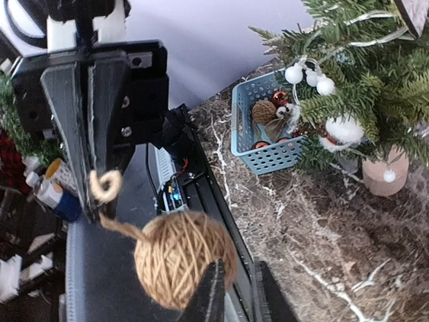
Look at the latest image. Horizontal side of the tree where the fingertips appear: left
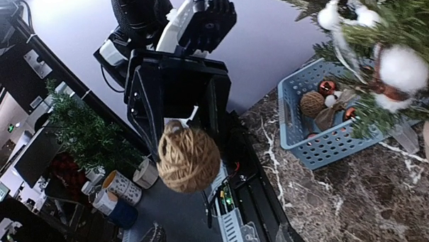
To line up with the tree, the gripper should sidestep right.
